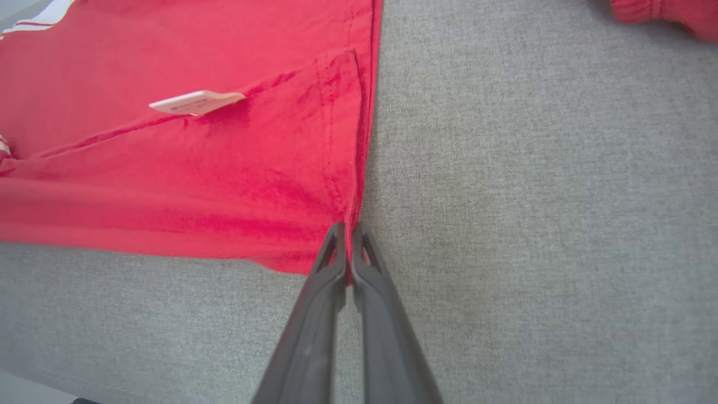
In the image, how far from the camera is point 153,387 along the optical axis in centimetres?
13.4

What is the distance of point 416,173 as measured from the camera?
0.399ft

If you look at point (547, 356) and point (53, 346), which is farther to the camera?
point (53, 346)

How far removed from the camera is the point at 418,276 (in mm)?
113

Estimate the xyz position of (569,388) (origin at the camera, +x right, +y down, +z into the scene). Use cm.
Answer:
(8.0, 7.1, 10.0)

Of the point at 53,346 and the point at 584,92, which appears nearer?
the point at 584,92

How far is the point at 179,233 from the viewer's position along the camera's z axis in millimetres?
144

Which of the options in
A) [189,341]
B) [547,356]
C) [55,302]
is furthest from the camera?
[55,302]

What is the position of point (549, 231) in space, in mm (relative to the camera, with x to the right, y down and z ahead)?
(74, 12, 105)

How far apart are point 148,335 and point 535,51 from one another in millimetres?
238

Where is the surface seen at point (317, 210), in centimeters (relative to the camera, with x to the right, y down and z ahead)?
(-1.8, 0.4, 12.7)

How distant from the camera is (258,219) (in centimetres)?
13.2

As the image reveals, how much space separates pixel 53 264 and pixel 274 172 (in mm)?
153

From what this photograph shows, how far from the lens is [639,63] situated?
0.382 ft

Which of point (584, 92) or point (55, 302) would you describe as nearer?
point (584, 92)

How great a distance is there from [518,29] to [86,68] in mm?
277

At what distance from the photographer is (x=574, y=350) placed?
0.101 metres

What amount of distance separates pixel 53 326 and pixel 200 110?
6.11 inches

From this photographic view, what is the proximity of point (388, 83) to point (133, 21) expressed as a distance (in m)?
0.192

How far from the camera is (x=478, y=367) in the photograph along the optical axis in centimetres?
10.7

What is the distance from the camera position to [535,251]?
0.106 metres

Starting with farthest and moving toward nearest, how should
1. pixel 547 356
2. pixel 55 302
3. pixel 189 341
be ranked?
pixel 55 302
pixel 189 341
pixel 547 356

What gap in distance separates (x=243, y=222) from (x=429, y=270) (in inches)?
3.53
